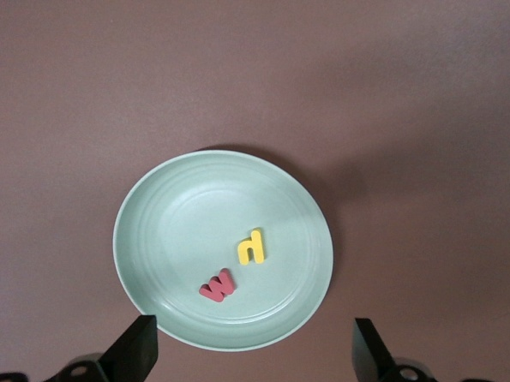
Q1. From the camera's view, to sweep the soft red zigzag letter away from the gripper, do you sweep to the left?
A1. Yes

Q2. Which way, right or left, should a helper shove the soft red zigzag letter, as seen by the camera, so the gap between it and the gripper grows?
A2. Left

